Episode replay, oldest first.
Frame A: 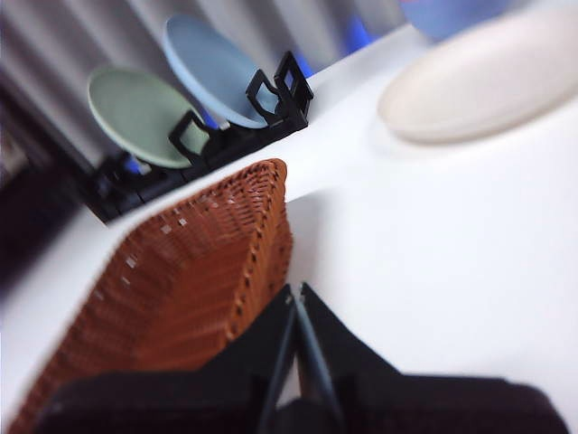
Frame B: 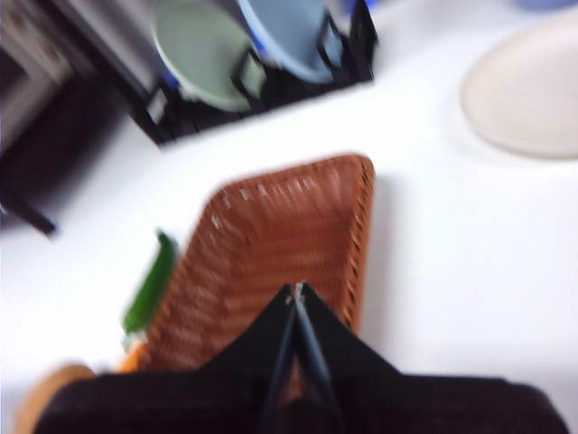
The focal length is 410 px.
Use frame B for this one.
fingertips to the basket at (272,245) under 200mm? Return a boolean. false
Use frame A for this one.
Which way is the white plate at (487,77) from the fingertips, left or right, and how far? right by 190mm
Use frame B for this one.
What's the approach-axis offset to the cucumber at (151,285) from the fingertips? 298mm
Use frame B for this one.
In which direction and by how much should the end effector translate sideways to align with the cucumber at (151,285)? left by 167mm
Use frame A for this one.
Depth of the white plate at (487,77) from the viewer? 406mm
